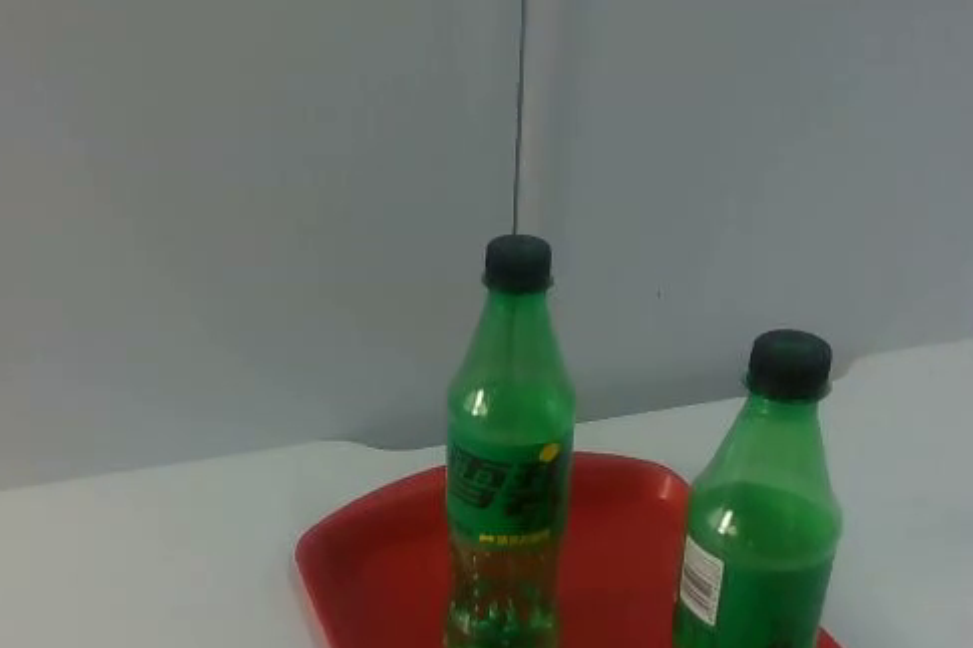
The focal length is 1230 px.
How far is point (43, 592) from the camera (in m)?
0.713
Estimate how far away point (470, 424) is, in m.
0.563
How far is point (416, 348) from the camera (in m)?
0.831
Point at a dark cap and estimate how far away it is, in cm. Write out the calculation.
Position in the image: (787, 358)
Edge pixels: (751, 360), (828, 371)
Apparent span = √((828 − 751)² + (371 − 360)²) = 78 px
Real span ≈ 2.8 cm
Depth = focal length × real span ÷ apparent span = 1230 × 2.8 ÷ 78 = 44.2 cm
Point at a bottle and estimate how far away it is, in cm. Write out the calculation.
Position in the image: (765, 518)
Edge pixels: (682, 567), (825, 586)
Apparent span = √((825 − 682)² + (586 − 567)²) = 144 px
Real span ≈ 5.6 cm
Depth = focal length × real span ÷ apparent span = 1230 × 5.6 ÷ 144 = 47.8 cm
